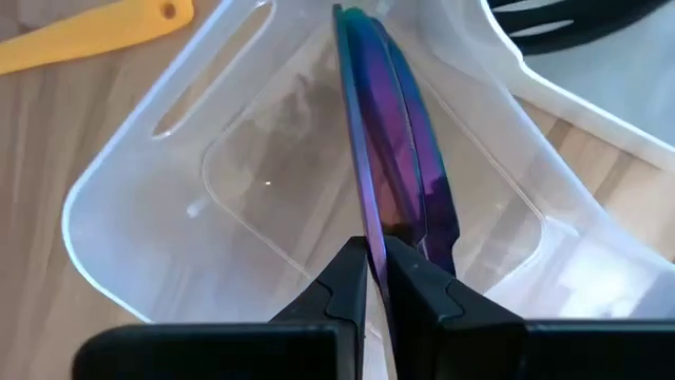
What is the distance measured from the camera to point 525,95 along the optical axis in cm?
17.7

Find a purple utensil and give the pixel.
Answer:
(385, 138)

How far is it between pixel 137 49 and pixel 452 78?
15.6cm

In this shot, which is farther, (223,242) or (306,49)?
(223,242)

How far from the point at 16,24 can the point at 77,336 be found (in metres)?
0.171

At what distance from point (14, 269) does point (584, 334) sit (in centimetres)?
26.2

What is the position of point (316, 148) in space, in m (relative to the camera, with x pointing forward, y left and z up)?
(0.182, 0.014, 0.022)

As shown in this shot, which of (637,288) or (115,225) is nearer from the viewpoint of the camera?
(115,225)

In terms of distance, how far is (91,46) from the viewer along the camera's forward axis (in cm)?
15.6

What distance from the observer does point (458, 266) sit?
0.675 feet

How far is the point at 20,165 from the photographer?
0.174 metres

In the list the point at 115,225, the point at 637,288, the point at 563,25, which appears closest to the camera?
the point at 563,25

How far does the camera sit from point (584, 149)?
19.0 centimetres

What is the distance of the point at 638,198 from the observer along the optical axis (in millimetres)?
199

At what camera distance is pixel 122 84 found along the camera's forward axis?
0.548ft

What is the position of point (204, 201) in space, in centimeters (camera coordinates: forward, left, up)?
(18.6, 7.6, -0.6)

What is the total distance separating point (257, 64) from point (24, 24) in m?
0.108

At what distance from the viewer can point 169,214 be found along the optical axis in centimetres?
18.7
